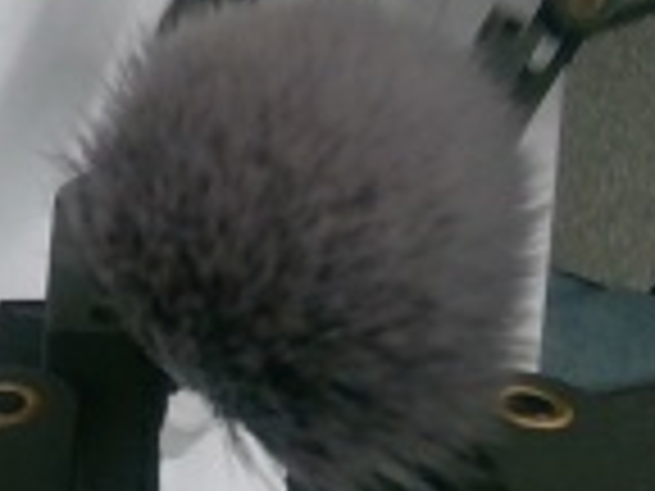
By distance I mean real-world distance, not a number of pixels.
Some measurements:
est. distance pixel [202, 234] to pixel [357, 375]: 1.5 cm
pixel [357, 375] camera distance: 7.2 cm
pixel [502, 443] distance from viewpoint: 7.6 cm
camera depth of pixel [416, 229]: 7.3 cm
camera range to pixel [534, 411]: 8.2 cm
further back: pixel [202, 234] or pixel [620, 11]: pixel [620, 11]
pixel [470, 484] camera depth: 7.3 cm
